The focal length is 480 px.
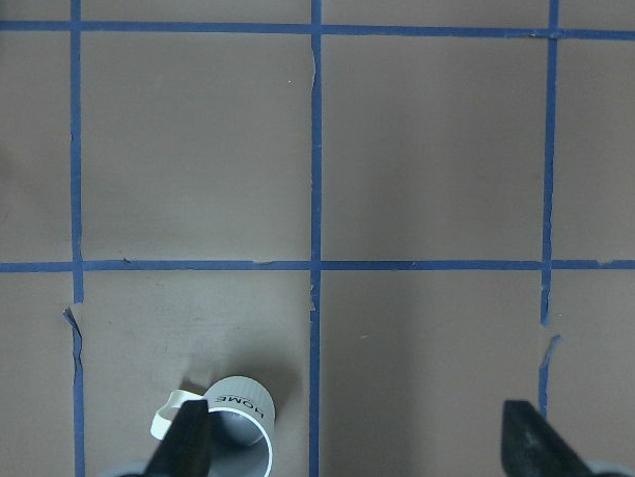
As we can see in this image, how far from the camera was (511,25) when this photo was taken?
19.33 inches

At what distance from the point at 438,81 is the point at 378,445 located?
14.94 inches

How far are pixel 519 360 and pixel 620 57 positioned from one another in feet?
1.08

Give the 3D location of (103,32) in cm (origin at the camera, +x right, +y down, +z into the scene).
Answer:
(-21.2, -20.3, 47.4)

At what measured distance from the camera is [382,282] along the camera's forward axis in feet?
1.62

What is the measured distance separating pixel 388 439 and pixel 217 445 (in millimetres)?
176

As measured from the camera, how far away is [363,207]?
49.2cm

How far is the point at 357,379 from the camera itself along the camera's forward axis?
0.50m

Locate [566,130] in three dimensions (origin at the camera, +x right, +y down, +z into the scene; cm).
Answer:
(25.6, -11.1, 49.8)

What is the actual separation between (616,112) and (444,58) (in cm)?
18.9

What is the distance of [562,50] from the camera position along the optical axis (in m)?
0.49

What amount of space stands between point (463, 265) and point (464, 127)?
0.14 m

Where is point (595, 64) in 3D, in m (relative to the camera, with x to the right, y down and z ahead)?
(0.286, -0.179, 0.496)

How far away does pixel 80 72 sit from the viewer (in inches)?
18.69

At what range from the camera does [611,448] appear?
511 millimetres

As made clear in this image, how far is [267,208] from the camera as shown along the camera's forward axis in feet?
1.60

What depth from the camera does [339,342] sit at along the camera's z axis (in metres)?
0.50

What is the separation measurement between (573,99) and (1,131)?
1.897 feet
